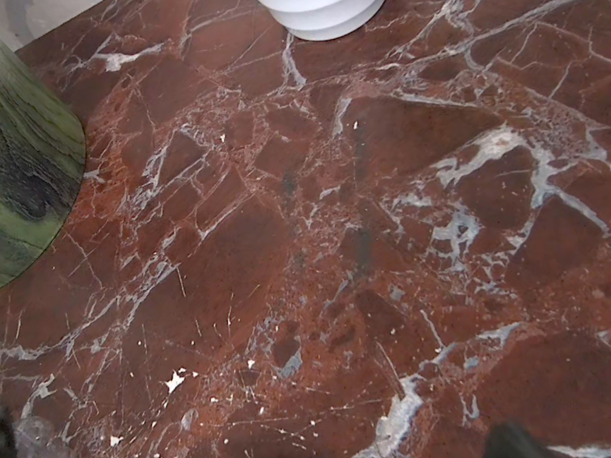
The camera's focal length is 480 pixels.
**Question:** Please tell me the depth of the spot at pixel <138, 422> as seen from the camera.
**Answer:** roughly 29.8 centimeters

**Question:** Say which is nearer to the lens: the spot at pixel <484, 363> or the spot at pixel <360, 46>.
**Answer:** the spot at pixel <484, 363>

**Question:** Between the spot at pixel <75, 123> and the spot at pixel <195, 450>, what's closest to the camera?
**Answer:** the spot at pixel <195, 450>

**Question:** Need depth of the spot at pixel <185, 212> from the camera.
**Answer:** roughly 34.3 centimeters

